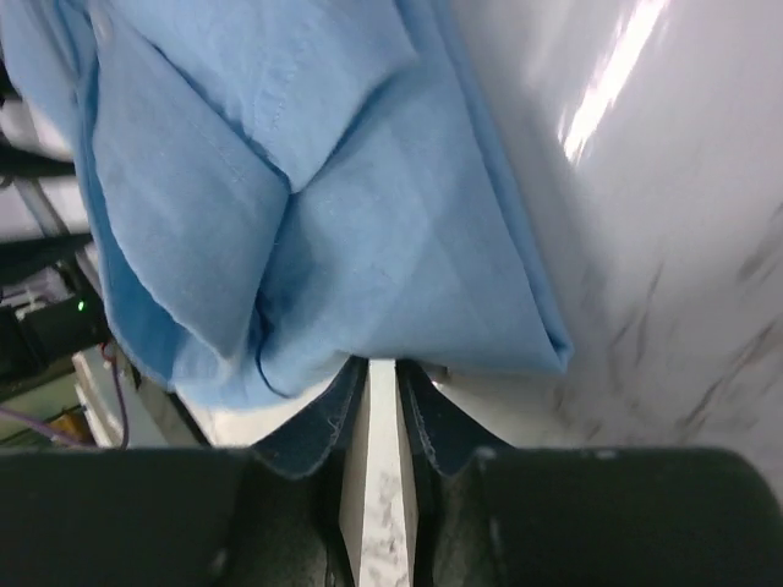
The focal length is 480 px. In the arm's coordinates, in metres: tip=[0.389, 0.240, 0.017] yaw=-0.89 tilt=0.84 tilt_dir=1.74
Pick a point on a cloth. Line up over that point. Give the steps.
Cloth: at (302, 202)
Spot straight below the gripper: (400, 350)
Gap right in the image ≈ -0.021 m
Gap up in the image ≈ 0.049 m
Image right, in the arm's axes = (cos(yaw), sin(yaw)) = (cos(-0.89), sin(-0.89)) = (0.629, -0.777)
Image up, in the arm's axes = (-sin(yaw), cos(yaw)) = (0.777, 0.629)
Move = gap right · image right + gap up · image up = -0.021 · (0.629, -0.777) + 0.049 · (0.777, 0.629) = (0.025, 0.047) m
Target = tip + move = (0.389, 0.240) + (0.025, 0.047) = (0.414, 0.287) m
Length of the move = √(0.025² + 0.047²) = 0.053 m
Lined up already (within 0.02 m)? 0.053 ≥ 0.02, so no
